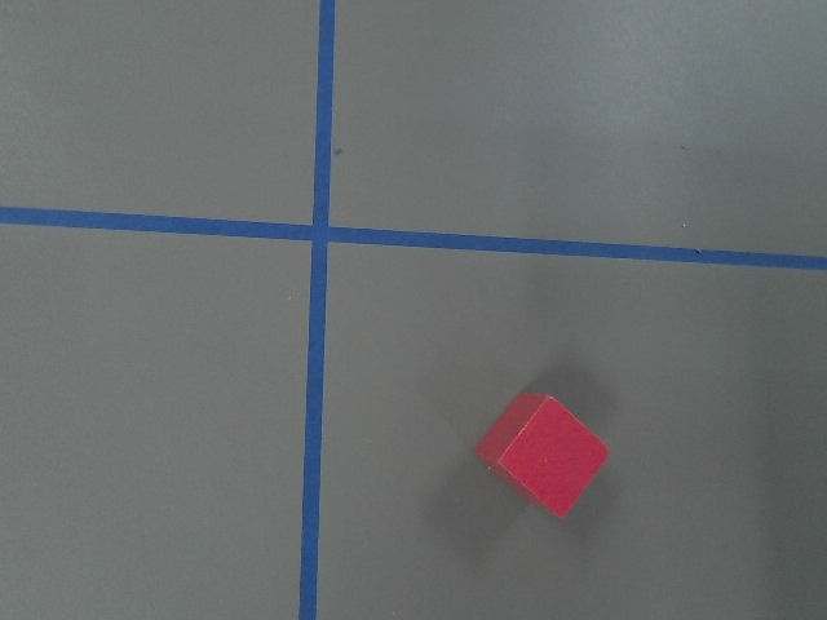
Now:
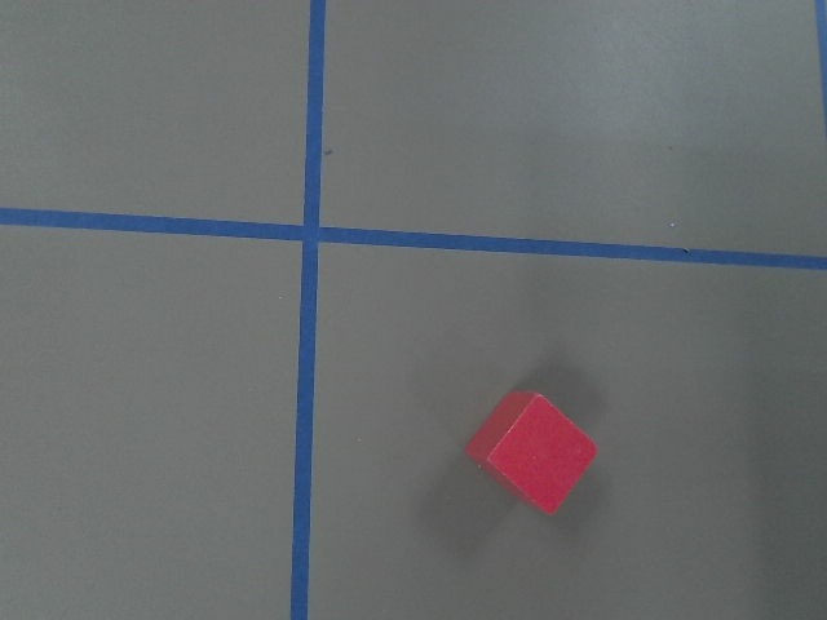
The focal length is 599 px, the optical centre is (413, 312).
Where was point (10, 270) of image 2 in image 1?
[20, 270]
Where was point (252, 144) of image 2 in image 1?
[261, 143]
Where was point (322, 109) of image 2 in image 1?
[331, 108]
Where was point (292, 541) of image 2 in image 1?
[301, 543]
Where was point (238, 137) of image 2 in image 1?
[247, 137]
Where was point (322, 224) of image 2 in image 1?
[331, 223]
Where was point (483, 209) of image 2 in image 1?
[494, 209]
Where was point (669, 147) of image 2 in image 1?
[681, 147]
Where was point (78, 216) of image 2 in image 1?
[87, 216]
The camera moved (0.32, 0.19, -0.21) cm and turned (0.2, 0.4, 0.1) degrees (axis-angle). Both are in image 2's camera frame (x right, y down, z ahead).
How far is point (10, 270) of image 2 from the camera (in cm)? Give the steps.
In image 1: (20, 270)
Lens distortion: small
Without the rotation = (20, 270) rotated by (-0.2, -0.4, -0.1) degrees = (14, 273)
Shift in x = 14 − 10 = 4 px, too small to triangulate
Estimated depth ≈ 35.1 cm
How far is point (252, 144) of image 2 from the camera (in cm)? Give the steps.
In image 1: (261, 143)
Lens distortion: small
Without the rotation = (261, 143) rotated by (-0.2, -0.4, -0.1) degrees = (256, 145)
Shift in x = 256 − 252 = 4 px, too small to triangulate
Estimated depth ≈ 38.6 cm
